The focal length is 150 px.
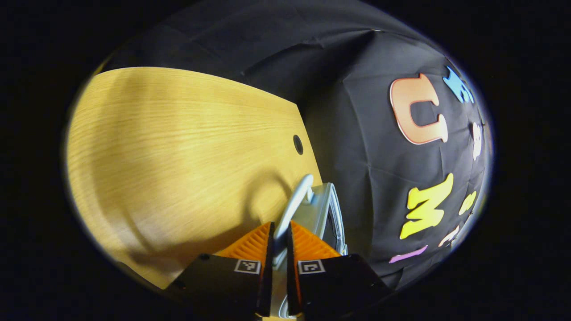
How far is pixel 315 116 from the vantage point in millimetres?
405

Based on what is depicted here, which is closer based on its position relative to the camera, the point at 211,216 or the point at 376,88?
the point at 211,216

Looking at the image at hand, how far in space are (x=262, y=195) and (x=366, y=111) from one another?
1.265ft

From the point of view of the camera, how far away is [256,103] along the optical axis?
0.205m

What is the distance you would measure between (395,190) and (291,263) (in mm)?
486

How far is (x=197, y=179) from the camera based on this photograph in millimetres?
100

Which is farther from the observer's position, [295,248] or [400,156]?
[400,156]

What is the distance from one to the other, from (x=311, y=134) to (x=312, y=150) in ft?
0.184

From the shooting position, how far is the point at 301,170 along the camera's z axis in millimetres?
306

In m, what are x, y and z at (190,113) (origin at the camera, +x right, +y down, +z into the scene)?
(-0.086, -0.051, 0.100)

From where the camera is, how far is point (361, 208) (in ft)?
1.432

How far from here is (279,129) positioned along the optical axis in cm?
25.7

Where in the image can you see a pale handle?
(294, 201)

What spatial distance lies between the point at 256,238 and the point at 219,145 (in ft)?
0.337

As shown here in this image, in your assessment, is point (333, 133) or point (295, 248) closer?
point (295, 248)

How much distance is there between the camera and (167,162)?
78 mm

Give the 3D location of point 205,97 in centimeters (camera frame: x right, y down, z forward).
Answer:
(-8.4, -7.8, 11.7)

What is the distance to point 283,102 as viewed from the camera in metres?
0.314
